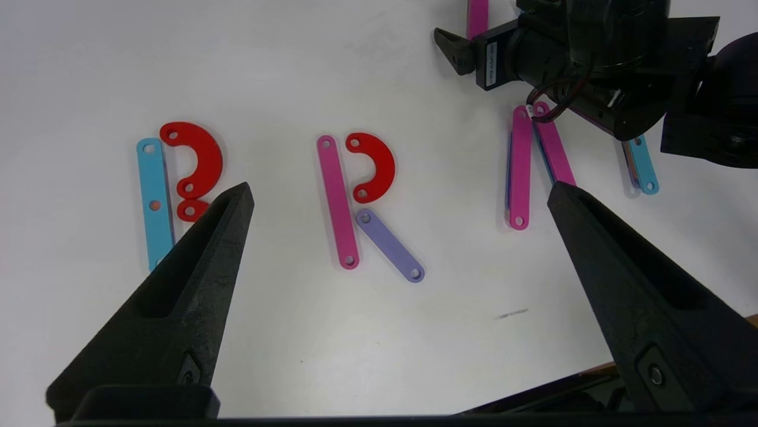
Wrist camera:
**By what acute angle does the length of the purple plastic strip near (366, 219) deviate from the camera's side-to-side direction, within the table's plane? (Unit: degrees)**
47 degrees

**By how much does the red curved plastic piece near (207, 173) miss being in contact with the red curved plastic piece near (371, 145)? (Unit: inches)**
4.6 in

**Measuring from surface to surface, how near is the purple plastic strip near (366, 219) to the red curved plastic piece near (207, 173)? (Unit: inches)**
5.1 in

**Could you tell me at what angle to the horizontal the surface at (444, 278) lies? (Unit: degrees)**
0 degrees

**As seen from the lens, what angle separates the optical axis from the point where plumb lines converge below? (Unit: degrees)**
12 degrees

